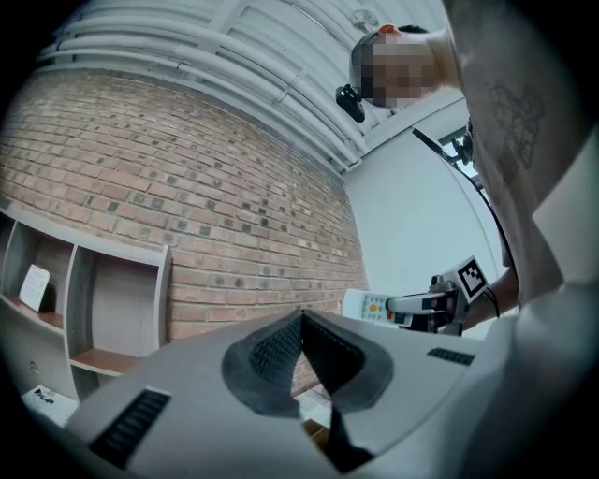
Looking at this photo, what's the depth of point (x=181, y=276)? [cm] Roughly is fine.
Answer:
38 cm
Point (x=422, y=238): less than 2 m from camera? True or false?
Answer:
True
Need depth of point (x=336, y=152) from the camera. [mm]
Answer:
1585 mm
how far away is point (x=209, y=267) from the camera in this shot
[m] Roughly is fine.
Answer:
0.45 m
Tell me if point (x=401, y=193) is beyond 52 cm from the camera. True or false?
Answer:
True
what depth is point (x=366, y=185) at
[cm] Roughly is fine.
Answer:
150 cm
